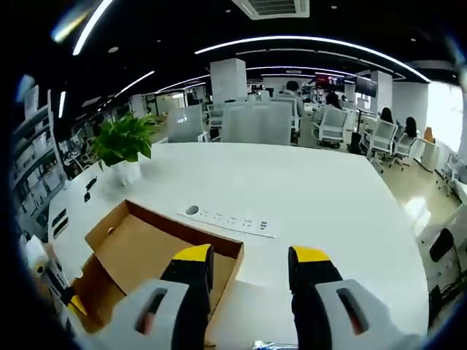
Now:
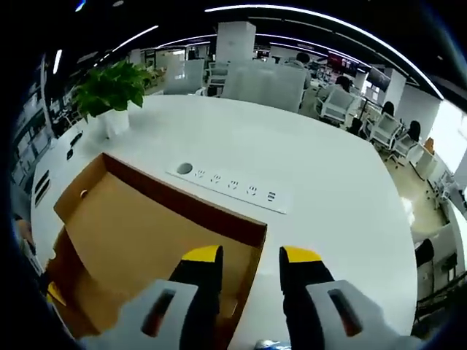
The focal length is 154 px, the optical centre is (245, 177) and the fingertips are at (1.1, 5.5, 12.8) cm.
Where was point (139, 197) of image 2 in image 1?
[155, 232]
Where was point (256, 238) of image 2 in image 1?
[235, 253]
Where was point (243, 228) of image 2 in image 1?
[229, 245]
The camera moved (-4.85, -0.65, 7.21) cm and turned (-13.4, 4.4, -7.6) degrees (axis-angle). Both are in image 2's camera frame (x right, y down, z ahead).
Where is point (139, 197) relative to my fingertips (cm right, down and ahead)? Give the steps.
Match in image 1: (155, 232)
Lens distortion: too large to triangulate
Depth: about 17.8 cm
Right of the camera: about -15.1 cm
Down from the camera: about 2.9 cm
Offset = (right, down, depth) - fingertips = (-15.1, 2.9, 17.8) - (1.1, 5.5, 12.8) = (-16.2, -2.6, 5.0) cm
Is that point where the fingertips would close? no
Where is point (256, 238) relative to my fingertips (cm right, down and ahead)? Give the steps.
Match in image 1: (235, 253)
Lens distortion: too large to triangulate
Depth: about 15.0 cm
Right of the camera: about 1.1 cm
Down from the camera: about 6.3 cm
Offset = (right, down, depth) - fingertips = (1.1, 6.3, 15.0) - (1.1, 5.5, 12.8) = (0.0, 0.8, 2.2) cm
Is that point where the fingertips would close? no
